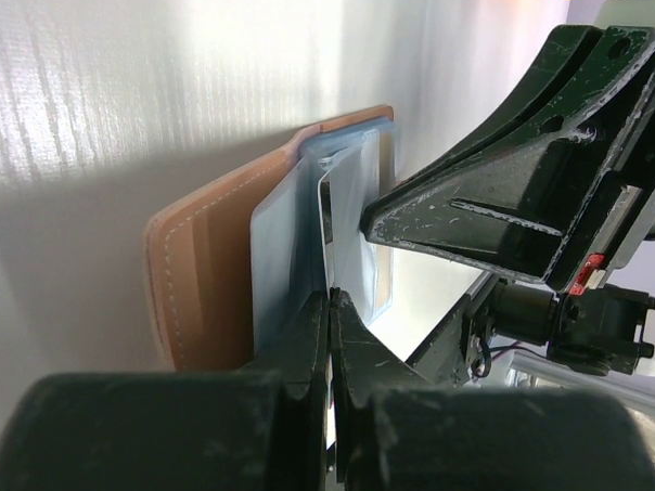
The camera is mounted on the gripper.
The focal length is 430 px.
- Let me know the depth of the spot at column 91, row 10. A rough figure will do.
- 9 cm
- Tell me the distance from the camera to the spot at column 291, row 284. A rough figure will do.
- 13 cm
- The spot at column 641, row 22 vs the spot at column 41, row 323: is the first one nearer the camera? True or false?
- false
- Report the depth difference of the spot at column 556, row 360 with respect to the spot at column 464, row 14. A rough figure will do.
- 16 cm
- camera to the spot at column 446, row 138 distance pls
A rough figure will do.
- 28 cm
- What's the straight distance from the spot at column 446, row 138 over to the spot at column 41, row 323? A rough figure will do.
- 25 cm
